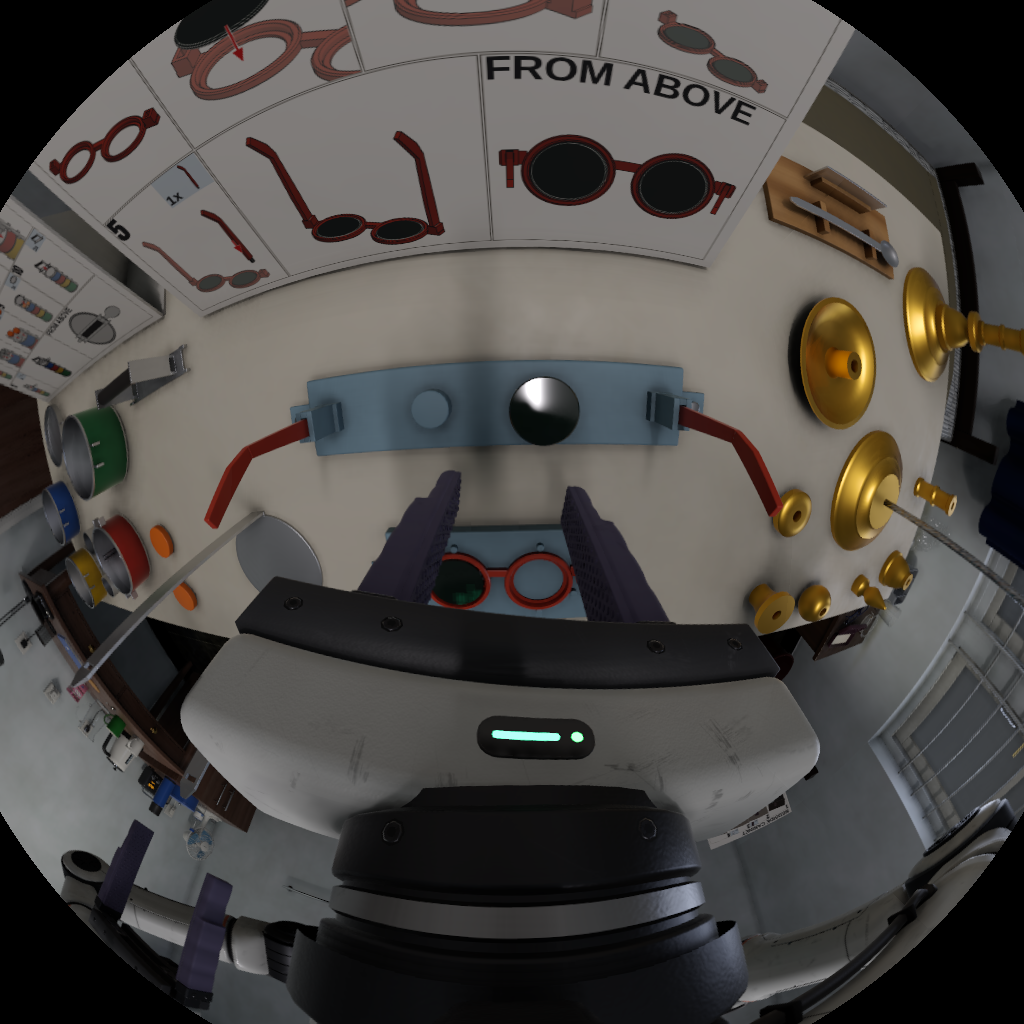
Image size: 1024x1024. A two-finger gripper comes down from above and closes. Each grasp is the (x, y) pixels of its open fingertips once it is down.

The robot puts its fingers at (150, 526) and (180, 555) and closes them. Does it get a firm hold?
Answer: Yes

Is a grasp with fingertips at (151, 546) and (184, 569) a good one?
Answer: No

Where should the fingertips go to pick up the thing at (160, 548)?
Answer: [[153, 517], [176, 561]]

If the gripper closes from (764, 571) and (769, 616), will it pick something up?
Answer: Yes

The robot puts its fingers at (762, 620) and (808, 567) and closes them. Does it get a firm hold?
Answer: No

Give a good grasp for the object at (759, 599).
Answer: [[739, 620], [784, 575]]

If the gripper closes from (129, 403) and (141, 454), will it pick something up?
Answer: No

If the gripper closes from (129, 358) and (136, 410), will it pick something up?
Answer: Yes

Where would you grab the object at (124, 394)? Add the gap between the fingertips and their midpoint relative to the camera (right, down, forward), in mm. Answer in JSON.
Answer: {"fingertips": [[132, 354], [140, 410]], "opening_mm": 59, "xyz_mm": [-358, -124, 188]}

